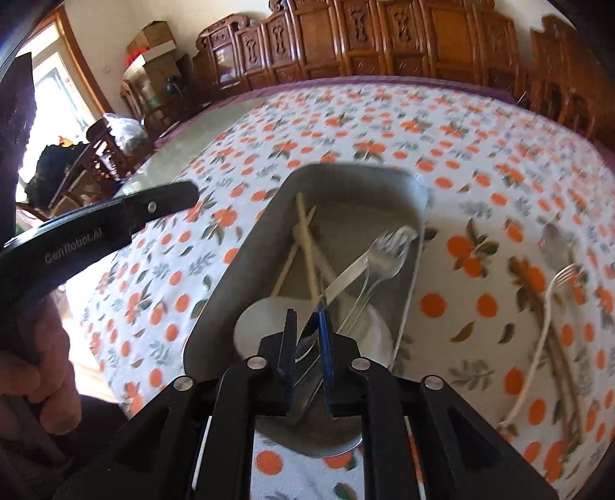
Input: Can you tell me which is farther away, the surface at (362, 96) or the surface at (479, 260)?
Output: the surface at (362, 96)
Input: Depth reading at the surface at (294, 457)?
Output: about 12.4 cm
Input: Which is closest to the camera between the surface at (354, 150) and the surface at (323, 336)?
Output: the surface at (323, 336)
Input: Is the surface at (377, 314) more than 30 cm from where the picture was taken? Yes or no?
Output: no
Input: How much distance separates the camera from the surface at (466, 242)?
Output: about 18.3 cm
